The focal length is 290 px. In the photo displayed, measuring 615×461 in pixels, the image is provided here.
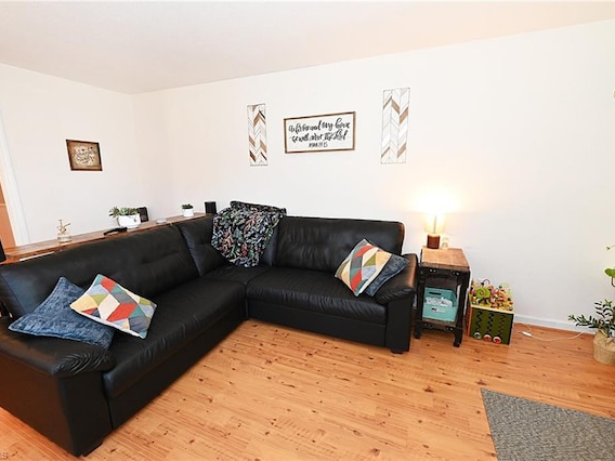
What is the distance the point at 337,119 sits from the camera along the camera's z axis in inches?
115

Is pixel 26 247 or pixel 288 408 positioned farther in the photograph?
pixel 26 247

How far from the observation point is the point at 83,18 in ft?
6.42

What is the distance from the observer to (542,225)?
2.44 metres

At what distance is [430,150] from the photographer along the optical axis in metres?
2.66

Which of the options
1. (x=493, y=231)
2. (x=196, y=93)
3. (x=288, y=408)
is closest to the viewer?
(x=288, y=408)

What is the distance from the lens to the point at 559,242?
95.2 inches

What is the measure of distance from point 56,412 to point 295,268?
1.93m

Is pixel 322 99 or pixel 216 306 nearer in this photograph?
pixel 216 306

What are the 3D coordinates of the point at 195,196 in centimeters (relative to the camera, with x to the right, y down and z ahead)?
(-149, -45, 384)

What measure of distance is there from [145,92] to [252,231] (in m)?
2.54

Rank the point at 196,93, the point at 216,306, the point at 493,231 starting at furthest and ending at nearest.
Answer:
the point at 196,93 → the point at 493,231 → the point at 216,306

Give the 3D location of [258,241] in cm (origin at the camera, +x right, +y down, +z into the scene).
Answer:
(-51, 12, 297)

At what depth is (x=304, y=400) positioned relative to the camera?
1797 millimetres

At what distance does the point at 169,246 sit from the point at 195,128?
5.80ft

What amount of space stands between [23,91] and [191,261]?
244 cm

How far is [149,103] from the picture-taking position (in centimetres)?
382

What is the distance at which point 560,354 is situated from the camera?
2197 mm

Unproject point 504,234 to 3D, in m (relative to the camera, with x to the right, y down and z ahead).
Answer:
(1.73, 0.03, 2.56)

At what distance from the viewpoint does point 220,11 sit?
1.89m

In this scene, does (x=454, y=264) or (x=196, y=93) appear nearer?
(x=454, y=264)

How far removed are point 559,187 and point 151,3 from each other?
323 centimetres

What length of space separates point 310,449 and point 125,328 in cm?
122
